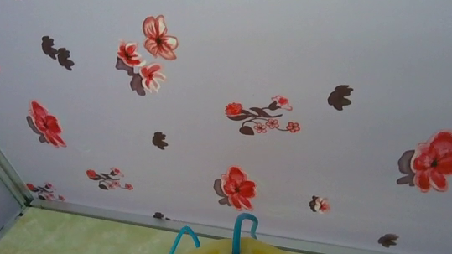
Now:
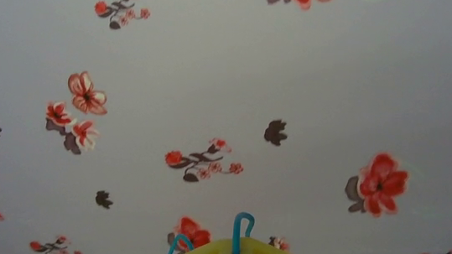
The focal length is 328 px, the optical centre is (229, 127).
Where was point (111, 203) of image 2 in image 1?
[166, 144]
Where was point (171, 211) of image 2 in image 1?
[222, 159]
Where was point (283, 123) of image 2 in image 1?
[350, 89]
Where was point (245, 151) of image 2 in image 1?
[305, 111]
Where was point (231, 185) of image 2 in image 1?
[285, 143]
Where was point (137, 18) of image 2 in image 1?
out of view
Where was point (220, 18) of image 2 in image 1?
out of view
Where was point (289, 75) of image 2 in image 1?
[367, 41]
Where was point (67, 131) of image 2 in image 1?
[135, 72]
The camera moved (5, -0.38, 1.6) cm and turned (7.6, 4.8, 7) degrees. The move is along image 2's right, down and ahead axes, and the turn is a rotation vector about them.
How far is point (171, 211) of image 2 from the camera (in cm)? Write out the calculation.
Same point in image 1: (222, 159)
Lens distortion: small
Without the rotation = (222, 159) rotated by (-7.6, -4.8, -7) degrees = (201, 206)
Shift in x = 201 − 171 = 30 px
Pixels from centre = 201 − 229 = -28 px
Depth = (focal length × move right − pixels from centre × move ahead) / shift = (328 × 5 − (-28) × 1.6) / 30 = (1640 − (-44.8)) / 30 = 1684.8 / 30 = 56.2 cm
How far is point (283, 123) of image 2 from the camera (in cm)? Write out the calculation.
Same point in image 1: (350, 89)
Lens distortion: small
Without the rotation = (350, 89) rotated by (-7.6, -4.8, -7) degrees = (316, 121)
Shift in x = 316 − 283 = 33 px
Pixels from centre = 316 − 229 = 87 px
Depth = (focal length × move right − pixels from centre × move ahead) / shift = (328 × 5 − 87 × 1.6) / 33 = (1640 − 139.2) / 33 = 1500.8 / 33 = 45.5 cm
